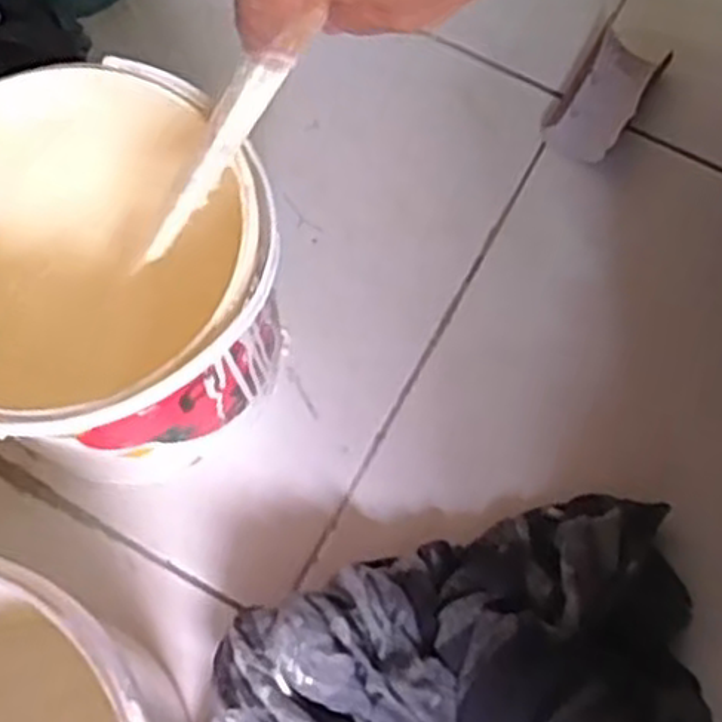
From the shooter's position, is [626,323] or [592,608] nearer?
[592,608]

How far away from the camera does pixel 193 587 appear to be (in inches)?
22.87

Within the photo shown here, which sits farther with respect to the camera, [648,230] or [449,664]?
[648,230]

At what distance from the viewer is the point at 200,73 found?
69.9cm

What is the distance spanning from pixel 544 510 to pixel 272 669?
175 mm

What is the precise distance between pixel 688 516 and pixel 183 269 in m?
0.328

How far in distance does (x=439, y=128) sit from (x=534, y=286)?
12.7 cm

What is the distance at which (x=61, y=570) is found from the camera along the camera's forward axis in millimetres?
583

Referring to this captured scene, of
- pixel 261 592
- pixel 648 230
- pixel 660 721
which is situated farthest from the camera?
pixel 648 230

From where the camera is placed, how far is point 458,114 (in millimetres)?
654

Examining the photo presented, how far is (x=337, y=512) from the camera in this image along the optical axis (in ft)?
1.930

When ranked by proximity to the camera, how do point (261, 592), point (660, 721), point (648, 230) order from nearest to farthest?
point (660, 721), point (261, 592), point (648, 230)

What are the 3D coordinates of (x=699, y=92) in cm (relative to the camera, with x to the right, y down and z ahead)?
(23.5, -18.6, 65.7)

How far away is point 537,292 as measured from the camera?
62.6cm

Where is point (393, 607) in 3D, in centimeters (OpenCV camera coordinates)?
(1.8, 12.7, 52.4)

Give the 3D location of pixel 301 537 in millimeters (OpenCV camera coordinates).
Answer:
(-34, 101, 586)

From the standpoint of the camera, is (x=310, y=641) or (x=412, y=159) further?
(x=412, y=159)

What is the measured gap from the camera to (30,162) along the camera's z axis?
51.4 cm

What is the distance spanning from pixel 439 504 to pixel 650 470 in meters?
0.129

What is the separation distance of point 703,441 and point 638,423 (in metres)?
0.041

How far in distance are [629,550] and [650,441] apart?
0.280ft

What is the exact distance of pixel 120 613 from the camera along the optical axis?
576mm

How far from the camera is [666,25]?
0.670m
